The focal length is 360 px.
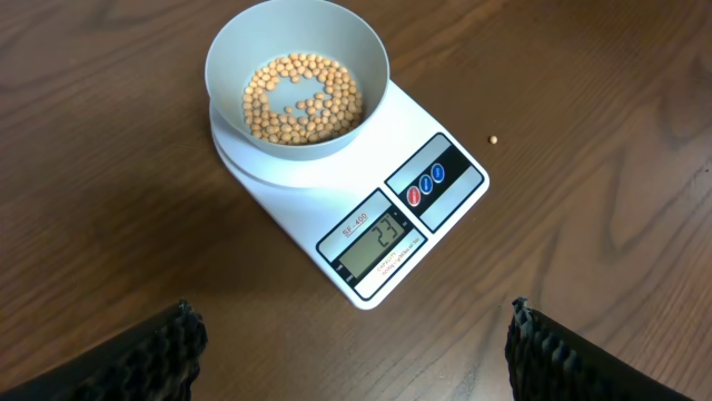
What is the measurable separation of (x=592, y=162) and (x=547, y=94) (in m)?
0.077

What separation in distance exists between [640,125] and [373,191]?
0.277 meters

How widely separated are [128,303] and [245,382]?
0.102m

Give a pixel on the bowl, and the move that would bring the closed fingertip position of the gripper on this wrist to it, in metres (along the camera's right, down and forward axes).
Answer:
(228, 50), offset (-0.089, -0.137, 0.152)

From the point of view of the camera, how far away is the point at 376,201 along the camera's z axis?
0.908 feet

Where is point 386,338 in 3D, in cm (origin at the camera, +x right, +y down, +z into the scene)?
(2.0, 10.0, 26.4)

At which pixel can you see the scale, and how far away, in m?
[292, 201], 0.269 m

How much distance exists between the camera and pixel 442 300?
0.908ft

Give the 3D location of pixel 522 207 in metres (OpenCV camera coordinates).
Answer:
(0.139, 0.006, 0.307)

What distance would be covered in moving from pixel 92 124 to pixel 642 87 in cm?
51.6

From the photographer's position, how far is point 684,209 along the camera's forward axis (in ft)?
1.046

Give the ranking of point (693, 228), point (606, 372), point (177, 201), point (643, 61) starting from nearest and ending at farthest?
point (606, 372) → point (177, 201) → point (693, 228) → point (643, 61)

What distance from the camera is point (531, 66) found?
358 millimetres

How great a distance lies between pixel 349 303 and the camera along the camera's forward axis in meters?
0.270

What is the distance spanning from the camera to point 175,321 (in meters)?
0.084

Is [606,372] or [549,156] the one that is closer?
[606,372]

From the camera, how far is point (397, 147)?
0.291 metres

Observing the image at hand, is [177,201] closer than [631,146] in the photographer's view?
Yes

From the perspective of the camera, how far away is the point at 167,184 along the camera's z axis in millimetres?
289
